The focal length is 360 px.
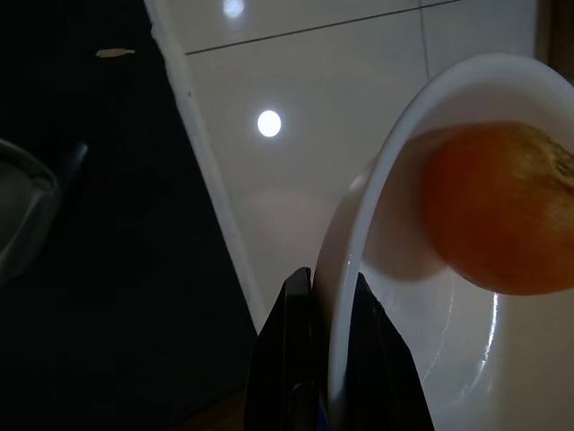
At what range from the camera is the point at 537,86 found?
0.110 meters

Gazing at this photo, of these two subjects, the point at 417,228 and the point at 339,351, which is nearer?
the point at 339,351

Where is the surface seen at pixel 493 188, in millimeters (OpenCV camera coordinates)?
(63, -7, 110)

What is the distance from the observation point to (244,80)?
62.8 centimetres

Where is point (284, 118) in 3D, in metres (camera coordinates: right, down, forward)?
(-0.004, -0.171, 0.667)

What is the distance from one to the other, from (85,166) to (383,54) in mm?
618

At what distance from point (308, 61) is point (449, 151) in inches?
24.21

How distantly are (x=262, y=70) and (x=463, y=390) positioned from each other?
1.964 feet

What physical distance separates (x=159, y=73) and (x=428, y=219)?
55.4 cm

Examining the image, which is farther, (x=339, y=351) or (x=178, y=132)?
(x=178, y=132)

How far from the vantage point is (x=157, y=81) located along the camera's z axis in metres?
0.571

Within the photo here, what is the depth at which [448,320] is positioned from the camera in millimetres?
151

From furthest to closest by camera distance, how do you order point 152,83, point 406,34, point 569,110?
point 406,34, point 152,83, point 569,110

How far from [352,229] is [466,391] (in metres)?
0.121

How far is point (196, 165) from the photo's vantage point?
24.20 inches

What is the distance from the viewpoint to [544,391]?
14.9cm

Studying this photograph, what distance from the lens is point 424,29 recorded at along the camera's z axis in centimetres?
80.7

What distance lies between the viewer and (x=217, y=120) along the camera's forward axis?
0.618 meters

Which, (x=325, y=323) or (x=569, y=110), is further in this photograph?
(x=569, y=110)

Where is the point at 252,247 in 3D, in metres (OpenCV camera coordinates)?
(-0.064, 0.067, 0.675)

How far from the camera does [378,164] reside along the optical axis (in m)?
0.075

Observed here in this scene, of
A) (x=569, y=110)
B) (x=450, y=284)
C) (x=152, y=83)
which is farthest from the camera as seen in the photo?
(x=152, y=83)

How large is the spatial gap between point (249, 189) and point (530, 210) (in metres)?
0.569
